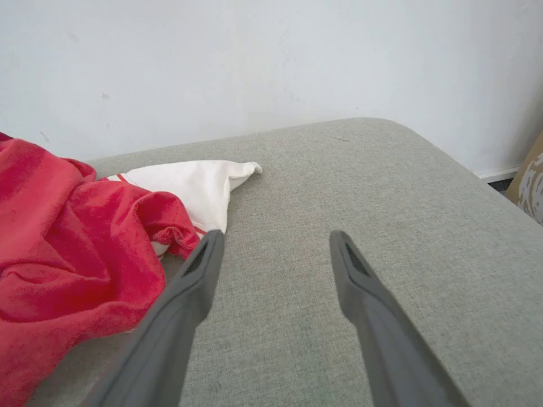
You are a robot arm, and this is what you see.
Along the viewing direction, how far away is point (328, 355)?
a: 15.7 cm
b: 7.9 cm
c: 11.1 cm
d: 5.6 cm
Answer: a: 15.7 cm
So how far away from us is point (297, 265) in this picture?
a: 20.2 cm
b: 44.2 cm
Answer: a: 20.2 cm
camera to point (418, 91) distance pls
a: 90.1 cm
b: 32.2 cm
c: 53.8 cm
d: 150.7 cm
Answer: c: 53.8 cm
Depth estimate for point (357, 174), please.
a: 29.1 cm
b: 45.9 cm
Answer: a: 29.1 cm
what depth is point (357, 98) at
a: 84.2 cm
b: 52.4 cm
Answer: b: 52.4 cm
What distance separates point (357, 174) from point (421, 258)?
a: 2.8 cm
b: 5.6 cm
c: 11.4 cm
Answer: c: 11.4 cm
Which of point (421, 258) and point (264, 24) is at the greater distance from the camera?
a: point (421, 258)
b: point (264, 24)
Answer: b: point (264, 24)
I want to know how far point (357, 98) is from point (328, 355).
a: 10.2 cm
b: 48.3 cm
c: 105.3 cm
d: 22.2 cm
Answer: b: 48.3 cm
